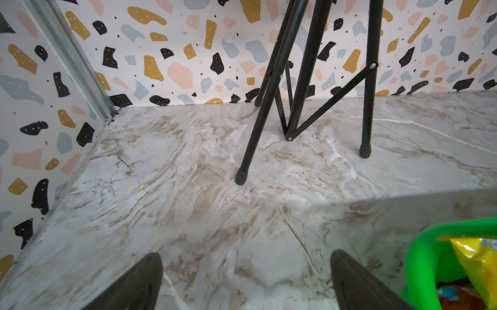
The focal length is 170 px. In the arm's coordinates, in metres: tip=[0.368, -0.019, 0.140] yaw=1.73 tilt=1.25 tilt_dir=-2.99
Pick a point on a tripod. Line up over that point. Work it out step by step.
Tripod: pixel (250, 150)
Spot straight below the gripper: (242, 301)
Error right in the picture ≈ 0.008 m
Error up in the picture ≈ 0.154 m
Picture right, in the arm's axes = (cos(yaw), sin(yaw)) = (cos(1.73), sin(1.73)) = (-0.159, 0.987)
Picture up, in the arm's axes = (-sin(yaw), cos(yaw)) = (-0.987, -0.159)
Move = error right · picture right + error up · picture up = 0.008 · (-0.159, 0.987) + 0.154 · (-0.987, -0.159) = (-0.153, -0.017) m
Goal = tip + move = (0.368, -0.019) + (-0.153, -0.017) = (0.215, -0.036) m
Length of the move = √((-0.153)² + (-0.017)²) = 0.154 m
Lined up before moving (within 0.02 m)? 0.154 ≥ 0.02, so no
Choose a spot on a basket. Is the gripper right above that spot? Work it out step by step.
Basket: pixel (419, 247)
Spot straight below the gripper: (242, 301)
Error right in the picture ≈ 0.138 m
Error up in the picture ≈ 0.019 m
Picture right, in the arm's axes = (cos(yaw), sin(yaw)) = (cos(1.73), sin(1.73)) = (-0.159, 0.987)
Picture up, in the arm's axes = (-sin(yaw), cos(yaw)) = (-0.987, -0.159)
Move = error right · picture right + error up · picture up = 0.138 · (-0.159, 0.987) + 0.019 · (-0.987, -0.159) = (-0.041, 0.133) m
Goal = tip + move = (0.368, -0.019) + (-0.041, 0.133) = (0.327, 0.114) m
Length of the move = √((-0.041)² + 0.133²) = 0.139 m
Lined up (within 0.02 m)? 0.139 ≥ 0.02, so no
